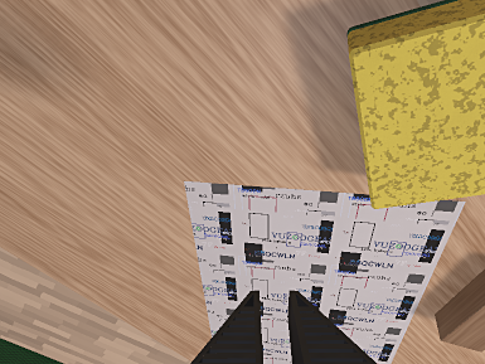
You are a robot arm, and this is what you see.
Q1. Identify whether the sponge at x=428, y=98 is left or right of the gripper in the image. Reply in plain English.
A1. To bring the tool in line with the sponge at x=428, y=98, nudge it right.

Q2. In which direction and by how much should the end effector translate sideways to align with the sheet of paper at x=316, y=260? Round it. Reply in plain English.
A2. In the left-right direction, the sheet of paper is displaced from the claw by 5 cm to the right.

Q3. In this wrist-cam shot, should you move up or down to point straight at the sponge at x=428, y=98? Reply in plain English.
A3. To point right at the sponge at x=428, y=98, the image-frame shift for the gripper is up.

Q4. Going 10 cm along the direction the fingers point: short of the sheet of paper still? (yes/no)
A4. yes

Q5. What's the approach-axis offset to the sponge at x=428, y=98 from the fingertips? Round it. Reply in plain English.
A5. Measured along the approach axis, the fingertips are short of the sponge at x=428, y=98 by 8 cm.

